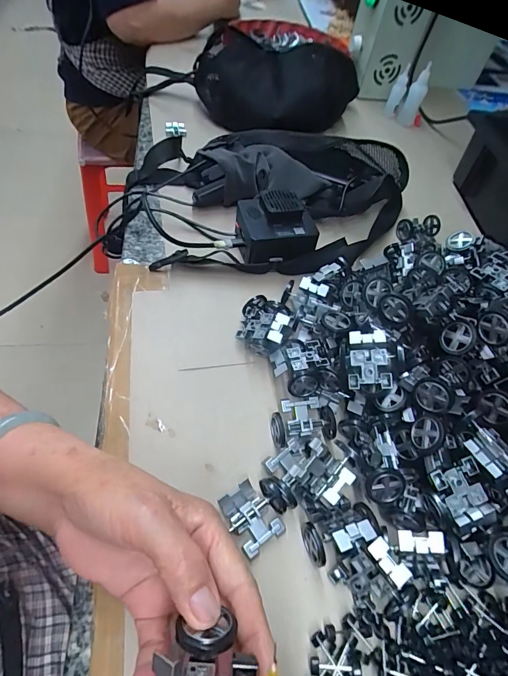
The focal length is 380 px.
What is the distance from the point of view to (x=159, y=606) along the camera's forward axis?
21.6 centimetres

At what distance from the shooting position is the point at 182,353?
349mm

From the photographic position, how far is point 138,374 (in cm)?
33.3

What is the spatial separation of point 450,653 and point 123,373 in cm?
30.5

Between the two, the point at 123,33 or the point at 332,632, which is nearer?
the point at 332,632

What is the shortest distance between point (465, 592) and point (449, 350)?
17.0 centimetres

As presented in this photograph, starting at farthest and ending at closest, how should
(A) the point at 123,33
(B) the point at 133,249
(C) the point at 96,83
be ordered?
(C) the point at 96,83, (A) the point at 123,33, (B) the point at 133,249

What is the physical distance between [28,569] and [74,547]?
123 mm

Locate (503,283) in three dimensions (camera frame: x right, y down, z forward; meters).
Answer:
(0.205, -0.045, 0.309)

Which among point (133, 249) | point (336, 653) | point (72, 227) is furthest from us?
point (72, 227)

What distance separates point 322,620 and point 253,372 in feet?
0.62

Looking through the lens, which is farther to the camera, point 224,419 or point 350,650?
point 224,419

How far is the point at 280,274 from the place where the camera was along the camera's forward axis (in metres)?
0.42

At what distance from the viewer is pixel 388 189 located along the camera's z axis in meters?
0.48

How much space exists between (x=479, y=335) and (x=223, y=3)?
878 mm

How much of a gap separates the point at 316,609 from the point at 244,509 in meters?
0.08

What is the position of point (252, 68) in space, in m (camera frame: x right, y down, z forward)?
(-0.003, -0.412, 0.575)

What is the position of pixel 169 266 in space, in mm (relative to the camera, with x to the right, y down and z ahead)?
(-89, -76, 401)

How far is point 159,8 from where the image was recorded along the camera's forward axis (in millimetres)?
679

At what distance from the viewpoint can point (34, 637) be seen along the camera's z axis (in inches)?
10.83

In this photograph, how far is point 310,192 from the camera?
0.49 meters

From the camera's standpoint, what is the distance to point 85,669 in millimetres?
226

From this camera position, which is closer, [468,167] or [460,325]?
[460,325]
